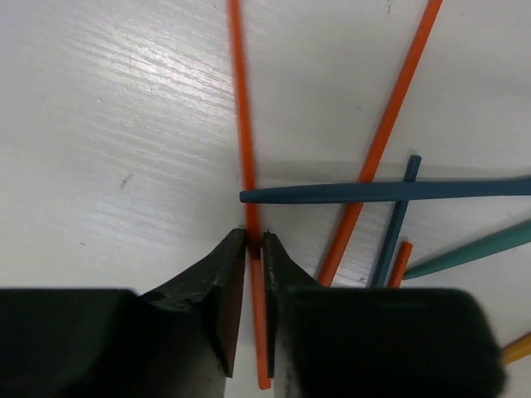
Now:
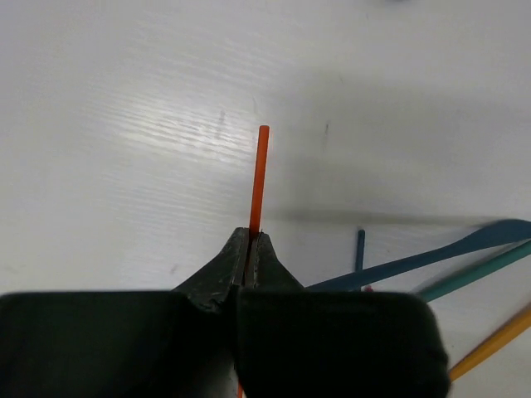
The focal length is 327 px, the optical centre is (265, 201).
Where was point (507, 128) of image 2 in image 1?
out of view
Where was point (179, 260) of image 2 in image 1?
[141, 166]
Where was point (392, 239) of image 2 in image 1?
[453, 176]
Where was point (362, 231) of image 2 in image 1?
[415, 156]
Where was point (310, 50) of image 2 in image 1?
out of view
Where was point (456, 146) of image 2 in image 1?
out of view
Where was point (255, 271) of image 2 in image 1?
on the gripper
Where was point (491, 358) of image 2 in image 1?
out of view
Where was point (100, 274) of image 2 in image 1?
[17, 173]
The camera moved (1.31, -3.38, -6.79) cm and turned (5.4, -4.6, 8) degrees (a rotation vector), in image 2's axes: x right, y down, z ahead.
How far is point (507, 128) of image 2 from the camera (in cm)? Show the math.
In image 1: out of view, so can't triangulate
Depth by eye: about 18.7 cm
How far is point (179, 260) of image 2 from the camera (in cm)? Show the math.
In image 1: (141, 166)
Lens distortion: small
With the camera's turn undone = (141, 166) rotated by (-5.4, 4.6, -8) degrees = (169, 213)
Parallax in y = 213 - 260 = -47 px
Pixels from centre = 213 - 201 = 12 px
Depth = (focal length * move down - pixels from centre * move ahead) / parallax = (327 * (-3.38) - 12 * (-6.79)) / (-47) = (-1105.26 - (-81.48)) / (-47) = -1023.78 / (-47) = 21.8 cm
